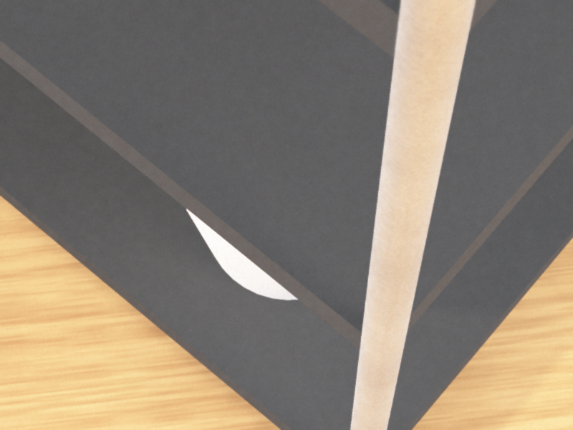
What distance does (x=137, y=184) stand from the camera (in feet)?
2.113

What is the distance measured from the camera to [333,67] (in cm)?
46.3

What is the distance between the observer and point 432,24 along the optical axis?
0.828 feet

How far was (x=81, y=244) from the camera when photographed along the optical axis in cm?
63.7

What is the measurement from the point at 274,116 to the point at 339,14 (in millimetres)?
172

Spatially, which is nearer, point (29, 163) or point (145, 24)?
point (145, 24)

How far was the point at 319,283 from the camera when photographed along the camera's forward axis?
1.459ft

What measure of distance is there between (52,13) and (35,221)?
7.51 inches

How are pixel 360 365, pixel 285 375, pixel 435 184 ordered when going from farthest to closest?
pixel 285 375 > pixel 360 365 > pixel 435 184

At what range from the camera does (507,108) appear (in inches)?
18.07

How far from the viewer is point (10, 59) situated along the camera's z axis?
1.560 feet

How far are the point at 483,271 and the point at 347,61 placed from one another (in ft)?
0.612

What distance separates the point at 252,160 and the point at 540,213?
0.684 feet

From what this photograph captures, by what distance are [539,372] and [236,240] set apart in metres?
0.212

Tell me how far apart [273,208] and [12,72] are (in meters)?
0.233

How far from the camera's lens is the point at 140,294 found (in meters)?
0.631

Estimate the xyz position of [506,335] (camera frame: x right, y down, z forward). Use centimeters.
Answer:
(7.6, 4.2, 64.2)

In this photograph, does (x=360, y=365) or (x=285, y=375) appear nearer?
(x=360, y=365)

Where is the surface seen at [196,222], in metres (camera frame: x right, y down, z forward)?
(-0.028, 0.002, 0.568)

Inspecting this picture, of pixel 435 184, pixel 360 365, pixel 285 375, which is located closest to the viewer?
pixel 435 184

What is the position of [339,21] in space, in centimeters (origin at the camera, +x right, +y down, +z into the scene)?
(1.3, -4.9, 46.7)

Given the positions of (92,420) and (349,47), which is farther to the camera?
(92,420)

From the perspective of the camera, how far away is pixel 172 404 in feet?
2.083
